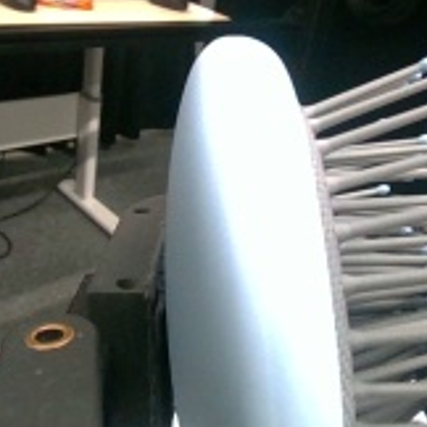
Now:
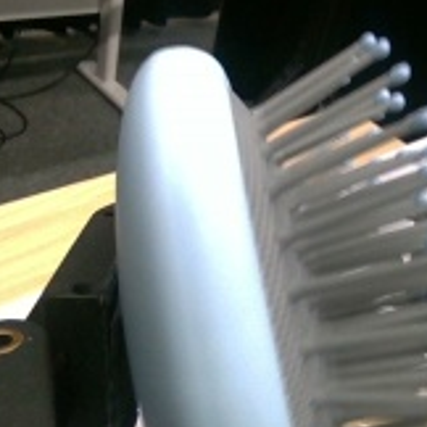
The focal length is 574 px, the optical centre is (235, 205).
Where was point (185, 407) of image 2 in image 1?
moved
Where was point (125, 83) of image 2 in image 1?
[102, 197]
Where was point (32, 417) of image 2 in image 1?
on the gripper
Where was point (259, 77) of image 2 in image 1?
hidden
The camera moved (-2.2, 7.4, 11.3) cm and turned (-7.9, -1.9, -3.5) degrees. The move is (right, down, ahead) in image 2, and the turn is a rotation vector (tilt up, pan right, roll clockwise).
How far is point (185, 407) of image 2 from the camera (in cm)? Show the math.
Same point in image 1: it moved, so can't triangulate
Estimated depth ≈ 6.0 cm
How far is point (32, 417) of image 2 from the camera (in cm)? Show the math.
Same point in image 1: it moves with the camera, so can't triangulate
Estimated depth ≈ 5.8 cm
